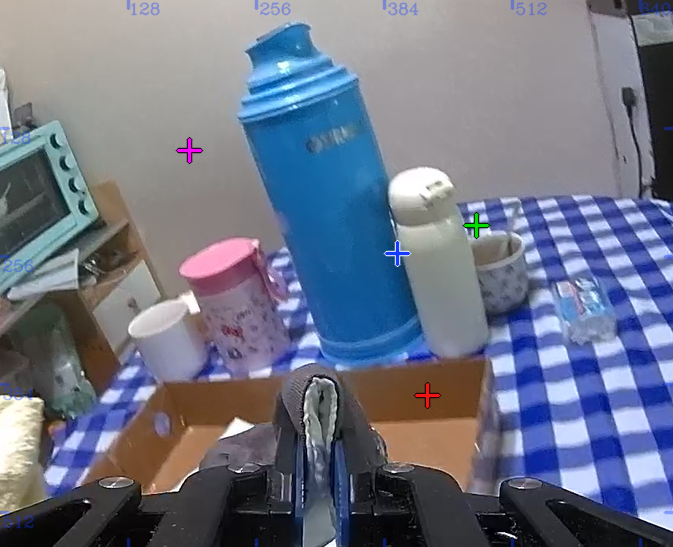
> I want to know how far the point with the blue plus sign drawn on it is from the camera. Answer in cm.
60.3 cm
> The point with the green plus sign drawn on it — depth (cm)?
85.6 cm
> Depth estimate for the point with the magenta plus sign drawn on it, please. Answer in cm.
138.9 cm
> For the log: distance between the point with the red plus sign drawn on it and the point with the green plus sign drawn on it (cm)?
42.5 cm
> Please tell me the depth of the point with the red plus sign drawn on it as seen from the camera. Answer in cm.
49.2 cm
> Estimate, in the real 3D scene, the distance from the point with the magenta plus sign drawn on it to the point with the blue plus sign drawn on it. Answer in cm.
93.7 cm
